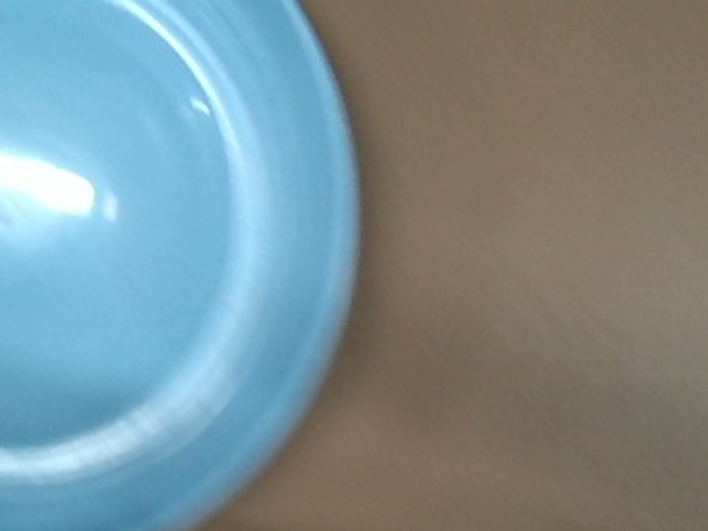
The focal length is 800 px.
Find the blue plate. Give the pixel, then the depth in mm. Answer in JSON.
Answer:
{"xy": [5, 303], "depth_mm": 220}

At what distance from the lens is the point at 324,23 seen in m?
0.234

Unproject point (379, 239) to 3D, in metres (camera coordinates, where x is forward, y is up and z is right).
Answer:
(0.236, 0.007, 0.007)

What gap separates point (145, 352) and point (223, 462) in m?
0.039

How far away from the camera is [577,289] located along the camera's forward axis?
0.793 ft

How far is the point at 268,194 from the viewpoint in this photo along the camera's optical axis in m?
0.222

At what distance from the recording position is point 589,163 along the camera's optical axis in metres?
0.242

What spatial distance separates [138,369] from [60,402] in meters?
0.025

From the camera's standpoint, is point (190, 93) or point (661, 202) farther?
point (661, 202)

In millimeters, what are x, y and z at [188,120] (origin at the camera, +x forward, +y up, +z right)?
(224, 41, -47)

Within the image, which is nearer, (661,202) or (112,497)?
(112,497)

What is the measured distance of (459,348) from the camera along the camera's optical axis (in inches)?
9.39

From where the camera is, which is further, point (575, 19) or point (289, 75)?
point (575, 19)

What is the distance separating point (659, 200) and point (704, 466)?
0.080 metres

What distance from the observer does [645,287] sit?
0.800 feet

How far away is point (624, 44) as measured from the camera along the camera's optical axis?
0.795ft

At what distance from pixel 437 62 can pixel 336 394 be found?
0.100 meters

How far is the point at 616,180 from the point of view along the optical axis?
243mm
